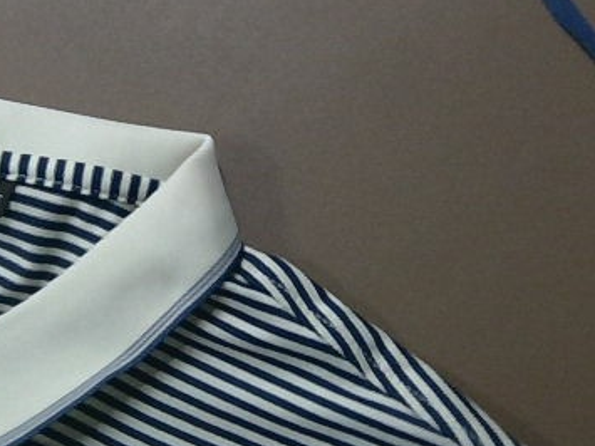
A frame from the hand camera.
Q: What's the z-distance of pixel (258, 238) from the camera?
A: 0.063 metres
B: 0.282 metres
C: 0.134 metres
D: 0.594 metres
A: B
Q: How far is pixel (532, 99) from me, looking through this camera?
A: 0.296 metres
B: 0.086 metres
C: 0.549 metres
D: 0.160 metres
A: A
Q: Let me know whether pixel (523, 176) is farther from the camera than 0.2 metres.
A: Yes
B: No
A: A
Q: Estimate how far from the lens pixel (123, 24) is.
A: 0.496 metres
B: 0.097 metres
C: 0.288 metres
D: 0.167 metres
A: C
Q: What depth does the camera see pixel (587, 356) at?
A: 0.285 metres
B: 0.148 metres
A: A
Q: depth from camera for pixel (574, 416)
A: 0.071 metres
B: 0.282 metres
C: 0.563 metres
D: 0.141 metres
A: B
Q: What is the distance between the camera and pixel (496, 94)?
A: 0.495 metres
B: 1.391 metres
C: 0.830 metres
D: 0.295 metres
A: D
